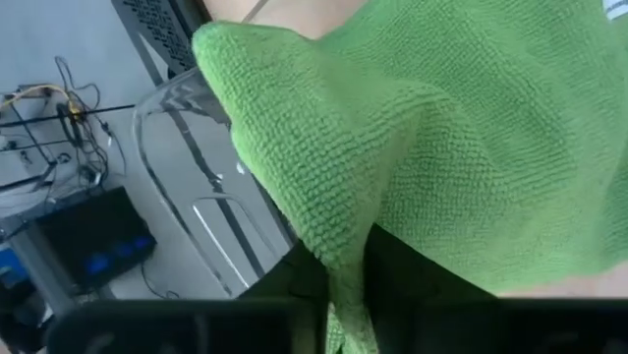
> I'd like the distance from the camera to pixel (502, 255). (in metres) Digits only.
0.132
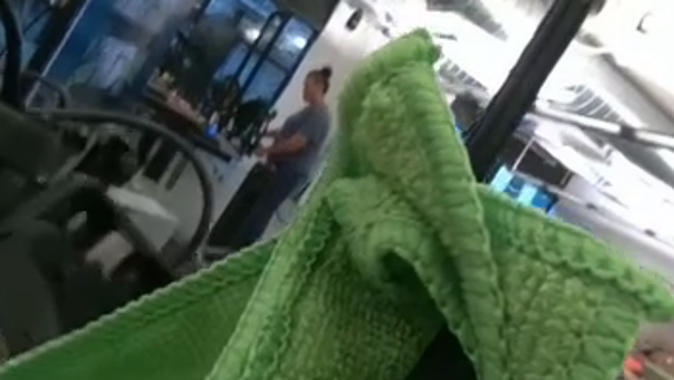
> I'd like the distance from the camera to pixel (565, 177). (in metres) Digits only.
4.724
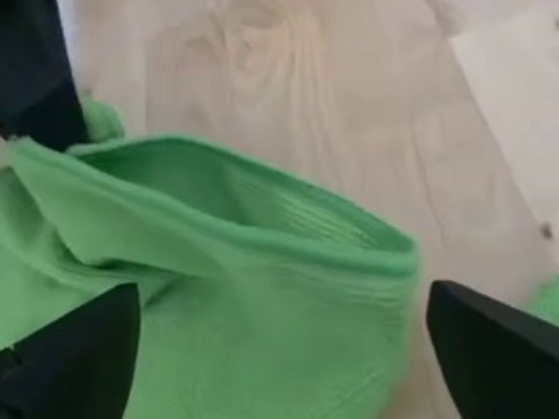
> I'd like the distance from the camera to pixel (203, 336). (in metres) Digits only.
0.190
